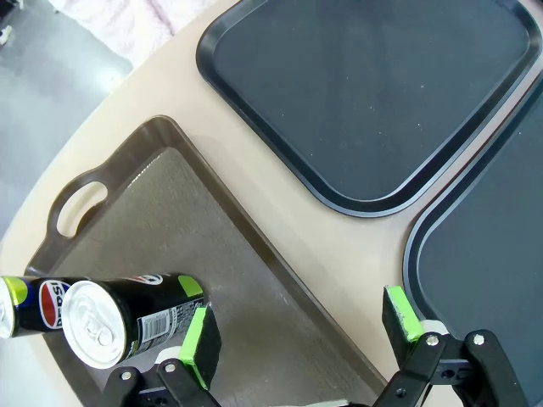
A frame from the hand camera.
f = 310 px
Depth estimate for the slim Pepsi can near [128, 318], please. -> It's about 14.4 centimetres away.
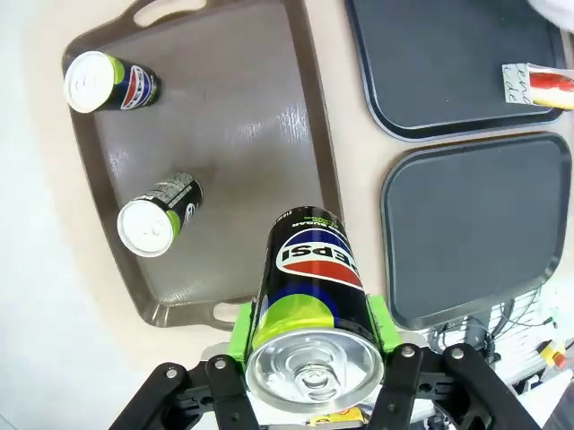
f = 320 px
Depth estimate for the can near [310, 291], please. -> It's about 11.4 centimetres away.
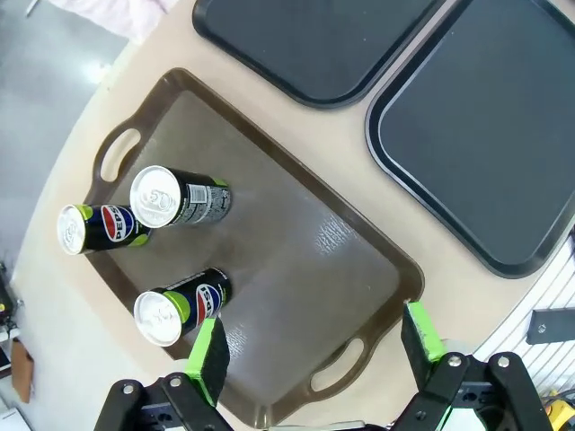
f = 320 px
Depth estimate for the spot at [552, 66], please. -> It's about 27.1 centimetres away.
